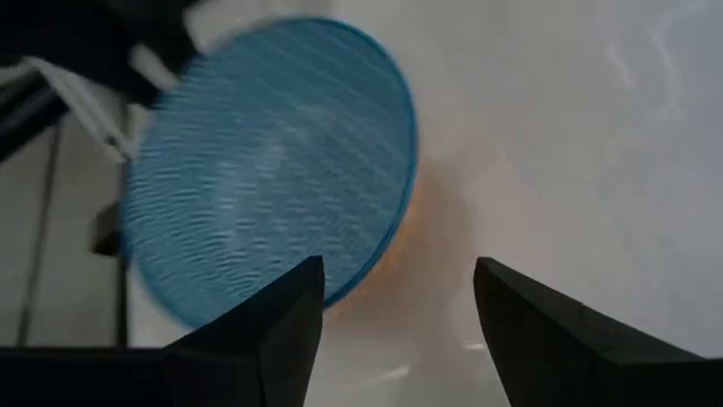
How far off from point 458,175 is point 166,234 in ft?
0.430

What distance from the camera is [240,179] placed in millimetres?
174

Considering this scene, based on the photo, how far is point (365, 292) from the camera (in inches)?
6.40

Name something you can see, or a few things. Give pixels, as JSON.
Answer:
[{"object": "pale orange-pink wall", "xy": [393, 257]}]

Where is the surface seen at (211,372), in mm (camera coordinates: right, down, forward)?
(-18, 20, 43)

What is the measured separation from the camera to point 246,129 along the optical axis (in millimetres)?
172

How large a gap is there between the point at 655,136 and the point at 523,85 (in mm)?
54

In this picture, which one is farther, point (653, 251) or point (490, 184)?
point (490, 184)

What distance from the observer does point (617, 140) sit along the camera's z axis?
0.459ft

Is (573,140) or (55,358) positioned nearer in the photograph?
(55,358)

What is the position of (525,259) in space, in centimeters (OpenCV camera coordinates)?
(6.2, 2.1, 14.0)

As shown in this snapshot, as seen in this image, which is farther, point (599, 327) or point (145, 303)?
point (145, 303)

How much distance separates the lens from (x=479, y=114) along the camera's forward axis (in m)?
0.168

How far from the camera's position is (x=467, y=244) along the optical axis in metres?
0.151

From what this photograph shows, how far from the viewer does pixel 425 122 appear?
0.178m

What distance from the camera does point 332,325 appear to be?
16.4cm

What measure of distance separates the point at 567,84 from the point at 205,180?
16.7cm

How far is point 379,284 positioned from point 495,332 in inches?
2.99
